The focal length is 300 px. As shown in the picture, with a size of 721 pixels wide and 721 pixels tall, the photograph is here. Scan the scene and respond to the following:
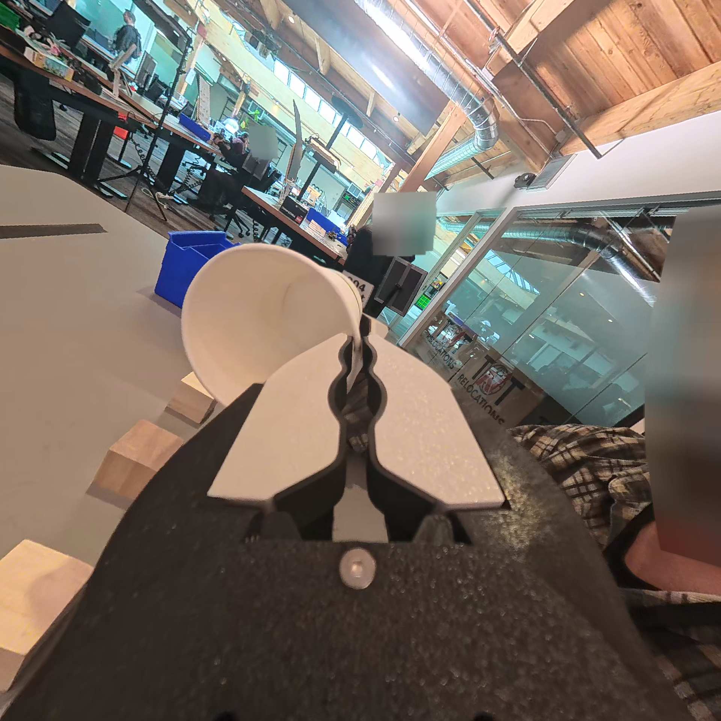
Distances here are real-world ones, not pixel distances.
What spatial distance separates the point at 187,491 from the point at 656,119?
3906 mm

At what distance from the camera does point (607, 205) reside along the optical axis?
257.7cm

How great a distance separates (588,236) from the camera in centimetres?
289.9

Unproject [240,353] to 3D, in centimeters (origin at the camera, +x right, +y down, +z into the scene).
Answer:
(-6.6, -0.4, 16.6)

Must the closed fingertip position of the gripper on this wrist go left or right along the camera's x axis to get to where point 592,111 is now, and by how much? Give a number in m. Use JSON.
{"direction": "right", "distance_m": 2.471}

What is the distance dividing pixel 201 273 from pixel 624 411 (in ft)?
8.637

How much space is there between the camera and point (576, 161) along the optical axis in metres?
3.223

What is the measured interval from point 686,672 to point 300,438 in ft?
1.316

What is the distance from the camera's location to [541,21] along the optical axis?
2349 millimetres

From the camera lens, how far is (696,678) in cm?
24.2

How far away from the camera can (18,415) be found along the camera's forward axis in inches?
9.38

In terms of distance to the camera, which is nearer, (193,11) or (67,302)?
(67,302)

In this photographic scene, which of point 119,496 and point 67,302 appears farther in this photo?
point 67,302

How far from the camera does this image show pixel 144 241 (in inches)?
24.22

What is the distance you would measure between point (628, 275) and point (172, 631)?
3.138 m

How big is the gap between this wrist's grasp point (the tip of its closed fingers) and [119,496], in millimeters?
238

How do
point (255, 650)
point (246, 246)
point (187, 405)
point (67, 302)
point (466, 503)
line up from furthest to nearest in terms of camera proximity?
point (67, 302) → point (187, 405) → point (246, 246) → point (466, 503) → point (255, 650)

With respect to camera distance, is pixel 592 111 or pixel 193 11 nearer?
pixel 592 111

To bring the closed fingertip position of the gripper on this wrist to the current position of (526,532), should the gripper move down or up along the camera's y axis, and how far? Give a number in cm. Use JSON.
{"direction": "down", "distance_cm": 4.3}

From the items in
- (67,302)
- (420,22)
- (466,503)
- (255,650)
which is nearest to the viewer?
(255,650)

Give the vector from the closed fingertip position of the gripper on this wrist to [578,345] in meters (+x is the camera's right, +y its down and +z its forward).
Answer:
(1.698, -0.109, 2.216)

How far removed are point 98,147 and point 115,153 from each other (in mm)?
1523

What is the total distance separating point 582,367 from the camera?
2.329 meters

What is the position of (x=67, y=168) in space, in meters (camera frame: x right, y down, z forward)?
(-2.348, -1.534, 2.420)

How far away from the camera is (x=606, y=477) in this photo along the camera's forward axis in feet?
1.172

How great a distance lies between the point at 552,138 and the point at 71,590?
4985 mm

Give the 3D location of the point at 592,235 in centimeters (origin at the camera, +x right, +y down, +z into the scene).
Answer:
(218.0, -117.4, 284.3)
